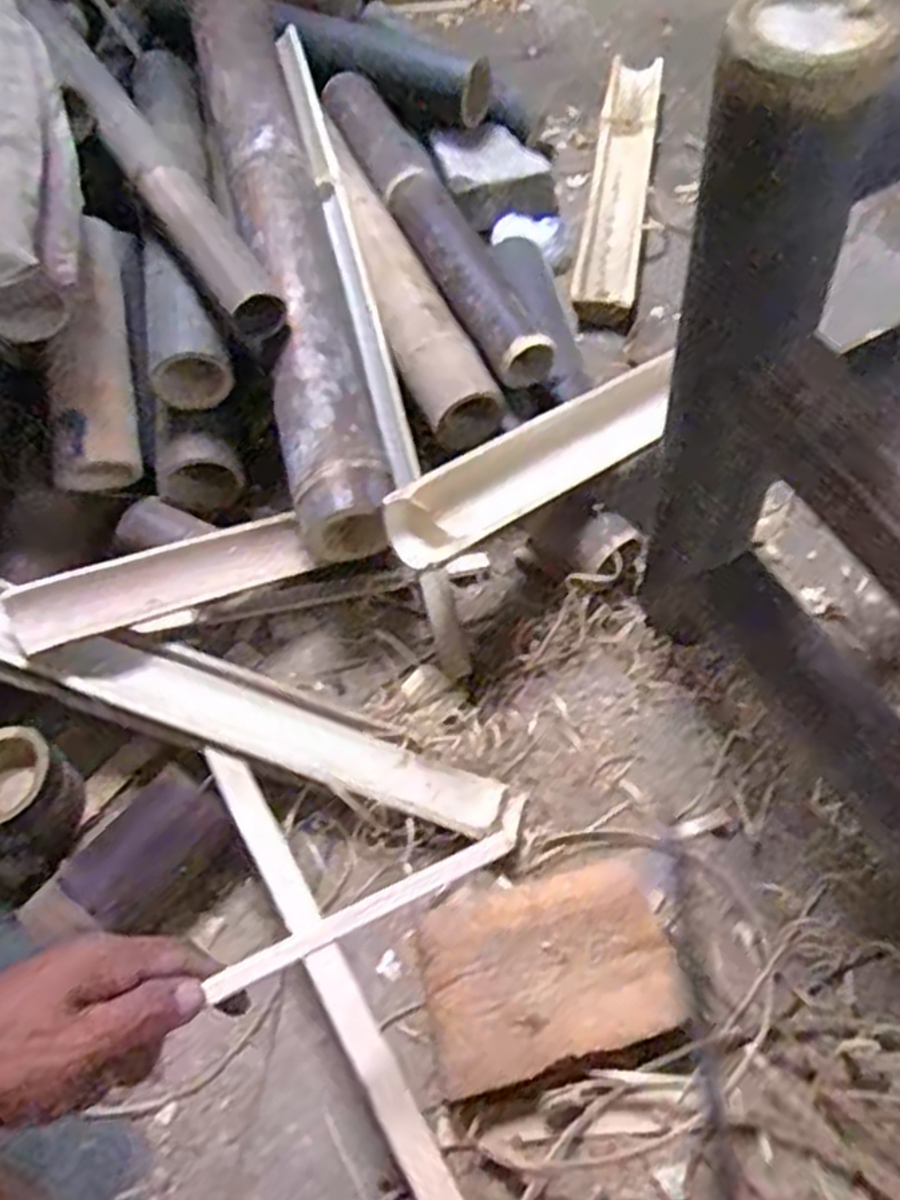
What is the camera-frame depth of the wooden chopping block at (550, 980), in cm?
62.7
